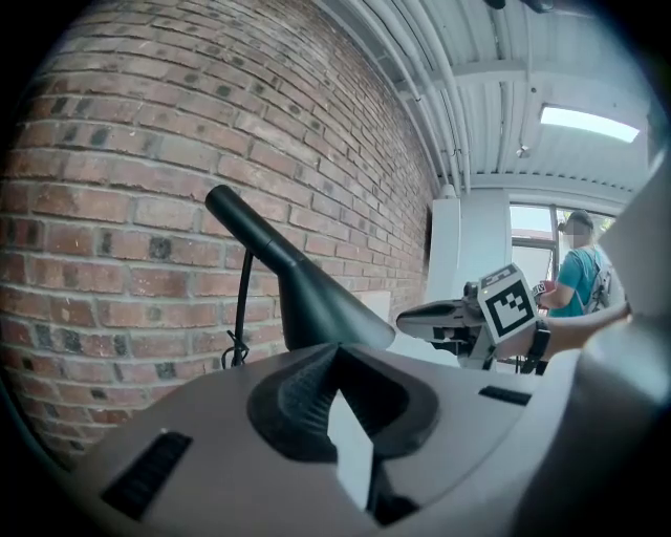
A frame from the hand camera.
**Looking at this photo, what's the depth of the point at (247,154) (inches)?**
10.4

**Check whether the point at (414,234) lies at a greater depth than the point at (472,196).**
No

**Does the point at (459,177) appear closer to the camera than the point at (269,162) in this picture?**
No

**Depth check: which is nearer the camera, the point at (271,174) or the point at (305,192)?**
point at (271,174)

